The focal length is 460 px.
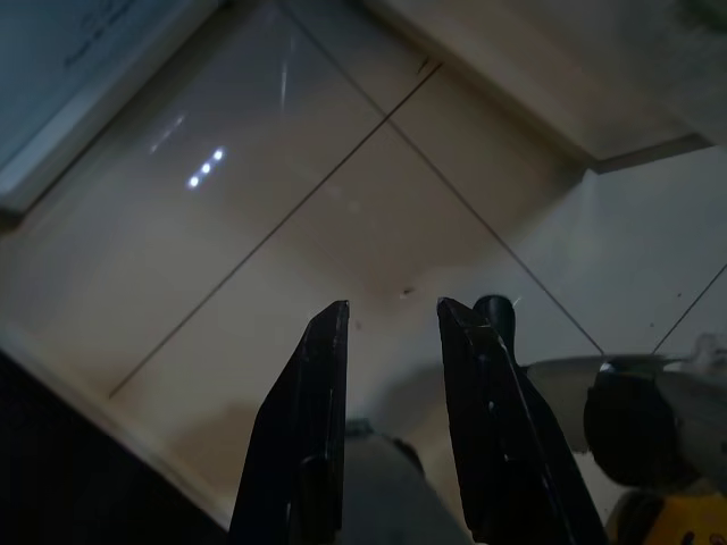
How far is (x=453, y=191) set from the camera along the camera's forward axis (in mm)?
683

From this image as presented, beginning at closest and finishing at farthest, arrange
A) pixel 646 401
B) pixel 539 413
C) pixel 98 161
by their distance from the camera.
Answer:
pixel 539 413 → pixel 646 401 → pixel 98 161

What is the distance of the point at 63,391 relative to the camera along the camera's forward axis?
627mm

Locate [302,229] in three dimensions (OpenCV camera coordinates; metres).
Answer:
(-0.094, -0.058, 0.663)

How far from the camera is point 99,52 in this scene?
518mm

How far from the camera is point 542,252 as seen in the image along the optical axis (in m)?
0.705

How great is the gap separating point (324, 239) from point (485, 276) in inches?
9.70

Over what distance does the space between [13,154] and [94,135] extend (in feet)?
0.309

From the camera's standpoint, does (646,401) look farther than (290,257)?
No

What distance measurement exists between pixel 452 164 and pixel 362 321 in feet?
0.873

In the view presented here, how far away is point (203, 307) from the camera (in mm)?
652

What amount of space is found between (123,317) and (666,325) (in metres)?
0.828

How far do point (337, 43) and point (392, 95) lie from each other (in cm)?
10.5

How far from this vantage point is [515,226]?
0.696m

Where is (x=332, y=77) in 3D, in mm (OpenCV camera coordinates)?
(-51, -273, 656)

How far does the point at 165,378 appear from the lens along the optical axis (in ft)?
2.124

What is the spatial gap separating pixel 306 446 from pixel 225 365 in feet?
2.065

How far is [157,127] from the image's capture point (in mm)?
632

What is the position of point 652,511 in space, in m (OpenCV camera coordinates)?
(0.451, 0.383, 0.733)

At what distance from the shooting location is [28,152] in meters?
0.536

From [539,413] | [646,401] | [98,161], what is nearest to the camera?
[539,413]

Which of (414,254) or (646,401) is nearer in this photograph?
(646,401)
